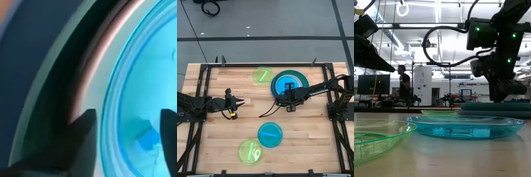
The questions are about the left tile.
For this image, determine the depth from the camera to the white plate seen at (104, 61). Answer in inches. around 3.9 inches
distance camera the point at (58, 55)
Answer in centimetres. around 9.1 centimetres
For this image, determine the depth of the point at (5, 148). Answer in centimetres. around 9.2 centimetres
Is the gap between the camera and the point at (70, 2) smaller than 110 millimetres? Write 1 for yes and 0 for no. 1
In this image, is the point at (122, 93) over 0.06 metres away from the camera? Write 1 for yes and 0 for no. 1
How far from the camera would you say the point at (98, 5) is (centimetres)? around 9.4 centimetres
